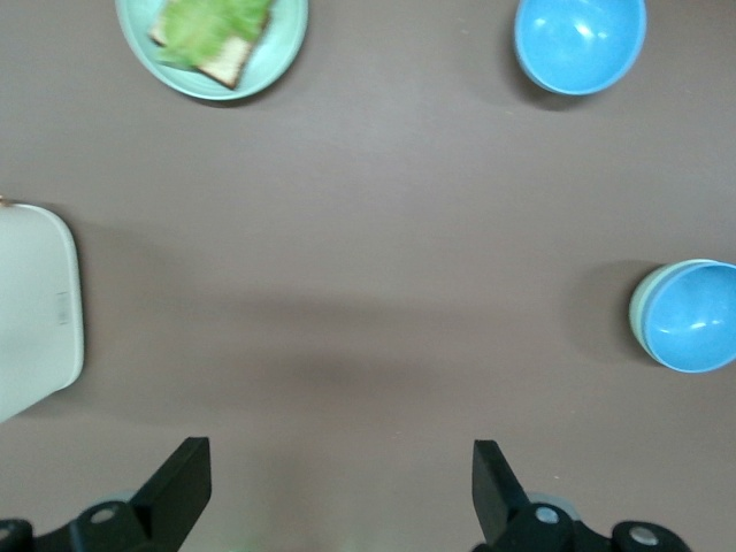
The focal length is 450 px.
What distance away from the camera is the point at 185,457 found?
133 mm

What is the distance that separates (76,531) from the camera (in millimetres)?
99

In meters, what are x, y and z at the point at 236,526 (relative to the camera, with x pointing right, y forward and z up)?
(-0.191, 0.626, -0.347)

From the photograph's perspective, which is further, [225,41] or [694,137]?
[694,137]

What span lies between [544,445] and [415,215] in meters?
0.362

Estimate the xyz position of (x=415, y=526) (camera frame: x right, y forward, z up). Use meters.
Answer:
(0.063, 0.629, -0.348)

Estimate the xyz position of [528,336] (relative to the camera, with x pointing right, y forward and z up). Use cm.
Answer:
(20.4, 57.9, -7.2)

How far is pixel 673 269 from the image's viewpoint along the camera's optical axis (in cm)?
52.9

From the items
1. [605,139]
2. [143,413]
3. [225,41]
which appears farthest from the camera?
[143,413]

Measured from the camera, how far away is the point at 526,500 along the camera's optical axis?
0.116 m

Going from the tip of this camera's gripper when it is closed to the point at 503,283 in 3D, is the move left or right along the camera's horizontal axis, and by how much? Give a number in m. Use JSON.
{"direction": "right", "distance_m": 0.177}

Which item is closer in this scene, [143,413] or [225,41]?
[225,41]

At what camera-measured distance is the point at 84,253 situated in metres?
0.554

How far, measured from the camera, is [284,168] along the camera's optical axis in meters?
0.534

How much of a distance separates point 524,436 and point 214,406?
0.421 metres

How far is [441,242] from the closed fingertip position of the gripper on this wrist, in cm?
41.5

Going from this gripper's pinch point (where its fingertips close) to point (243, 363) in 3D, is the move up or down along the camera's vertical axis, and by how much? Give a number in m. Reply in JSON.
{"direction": "down", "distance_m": 0.046}

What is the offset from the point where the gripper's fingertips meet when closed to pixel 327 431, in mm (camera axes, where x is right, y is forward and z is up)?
(-50, 436, -141)

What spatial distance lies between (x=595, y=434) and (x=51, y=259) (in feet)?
2.362

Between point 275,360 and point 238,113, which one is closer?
point 238,113

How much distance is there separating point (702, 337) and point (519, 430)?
25.8 centimetres

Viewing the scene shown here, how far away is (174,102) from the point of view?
522 millimetres

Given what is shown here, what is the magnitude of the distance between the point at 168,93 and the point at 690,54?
613 millimetres

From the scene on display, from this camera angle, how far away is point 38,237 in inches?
19.45

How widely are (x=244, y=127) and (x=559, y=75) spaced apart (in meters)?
0.373

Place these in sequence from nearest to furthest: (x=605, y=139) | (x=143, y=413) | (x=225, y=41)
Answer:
(x=225, y=41), (x=605, y=139), (x=143, y=413)

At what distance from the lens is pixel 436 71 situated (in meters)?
0.518
